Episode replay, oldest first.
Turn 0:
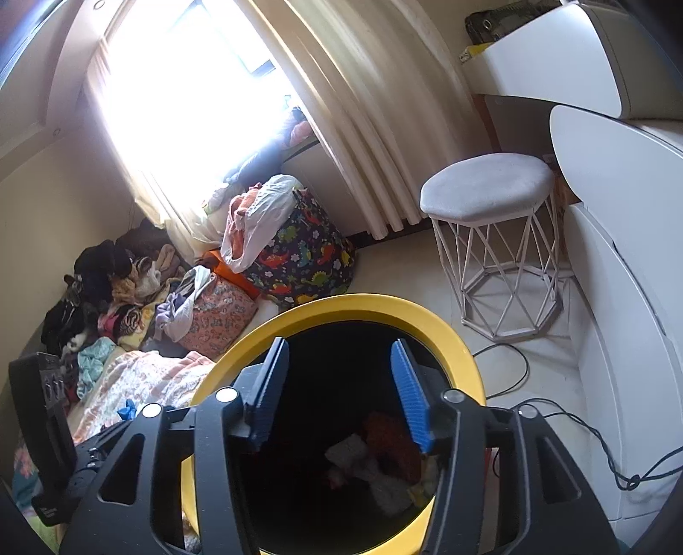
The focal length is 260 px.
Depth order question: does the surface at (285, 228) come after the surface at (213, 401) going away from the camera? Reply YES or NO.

YES.

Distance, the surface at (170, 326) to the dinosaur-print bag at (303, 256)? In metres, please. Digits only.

0.86

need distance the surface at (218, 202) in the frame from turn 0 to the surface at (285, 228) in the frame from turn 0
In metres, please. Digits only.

0.85

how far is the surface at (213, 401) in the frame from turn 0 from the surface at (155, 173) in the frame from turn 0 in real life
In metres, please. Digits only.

1.91

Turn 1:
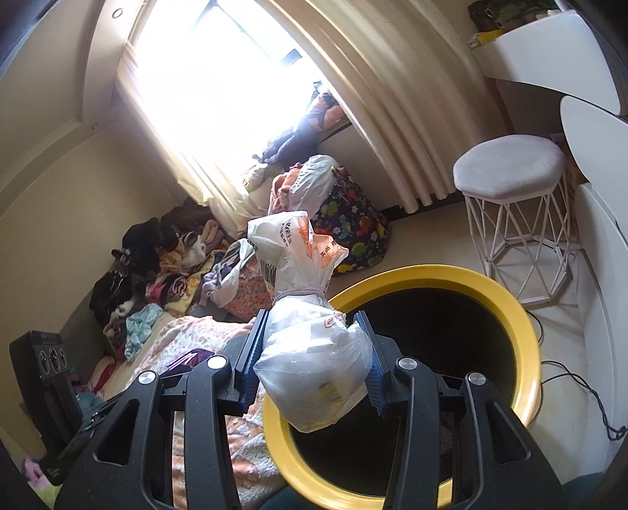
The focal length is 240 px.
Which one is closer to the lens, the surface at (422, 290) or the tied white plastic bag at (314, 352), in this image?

tied white plastic bag at (314, 352)

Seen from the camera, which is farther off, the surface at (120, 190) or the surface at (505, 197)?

surface at (120, 190)

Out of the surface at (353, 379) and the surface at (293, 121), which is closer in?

surface at (353, 379)

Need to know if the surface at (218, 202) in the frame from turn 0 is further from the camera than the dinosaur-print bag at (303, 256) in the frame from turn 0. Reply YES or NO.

YES.

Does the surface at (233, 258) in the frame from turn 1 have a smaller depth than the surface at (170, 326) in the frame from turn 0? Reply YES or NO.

NO.

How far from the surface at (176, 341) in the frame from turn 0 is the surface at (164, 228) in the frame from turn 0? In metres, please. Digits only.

0.97

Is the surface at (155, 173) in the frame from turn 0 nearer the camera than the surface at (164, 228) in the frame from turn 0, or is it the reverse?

surface at (155, 173) in the frame from turn 0

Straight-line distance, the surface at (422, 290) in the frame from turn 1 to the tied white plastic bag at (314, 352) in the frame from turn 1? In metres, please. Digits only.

0.23

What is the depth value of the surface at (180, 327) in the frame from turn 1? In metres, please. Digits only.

0.73

